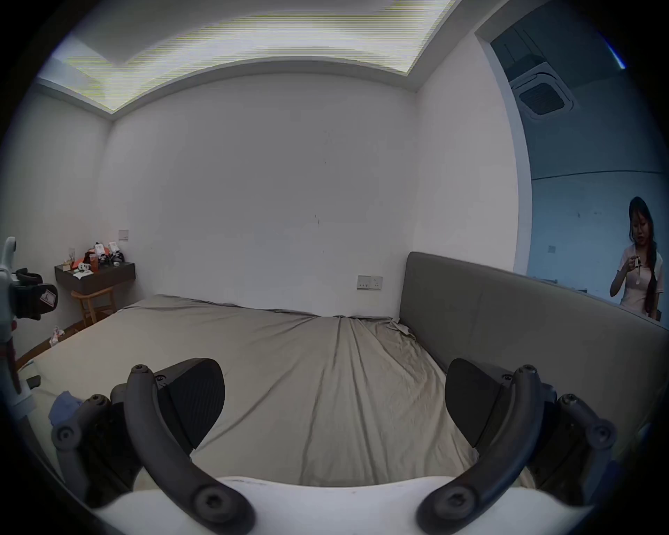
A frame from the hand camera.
[request] Which is nearer in depth, the spot at (253, 330) or the spot at (160, 291)?
[reply] The spot at (253, 330)
[request] Which is nearer in depth, the spot at (287, 380) or the spot at (168, 315)?
[reply] The spot at (287, 380)
[request] Which is nearer in depth, the spot at (230, 307) or the spot at (476, 336)?
[reply] The spot at (476, 336)
